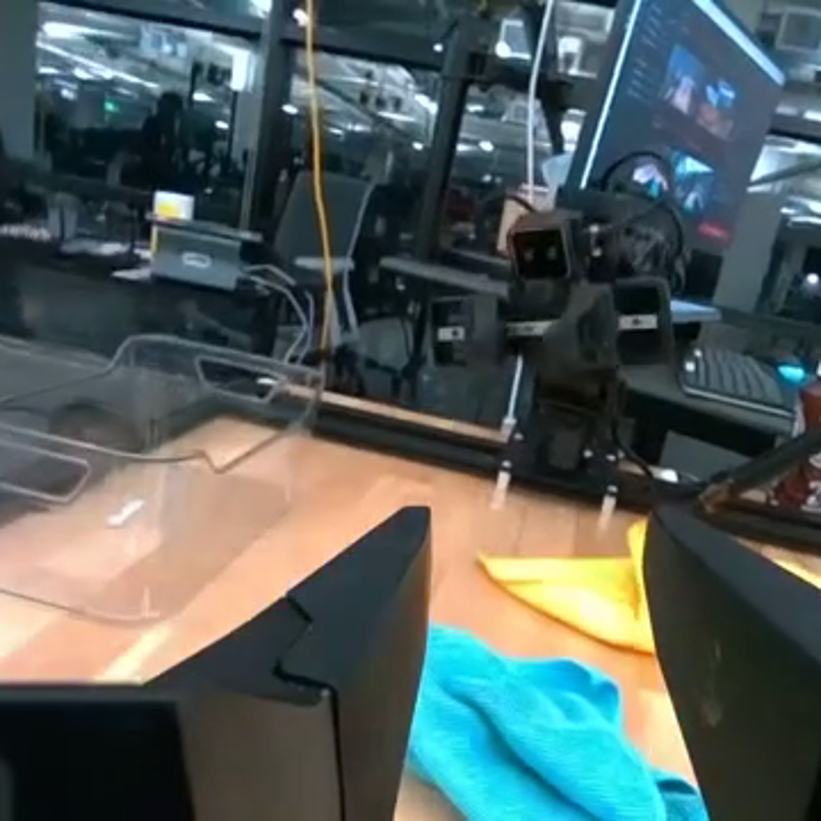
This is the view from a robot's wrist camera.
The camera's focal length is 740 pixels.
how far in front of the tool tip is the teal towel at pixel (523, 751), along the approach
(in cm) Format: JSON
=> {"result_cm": 17.3}
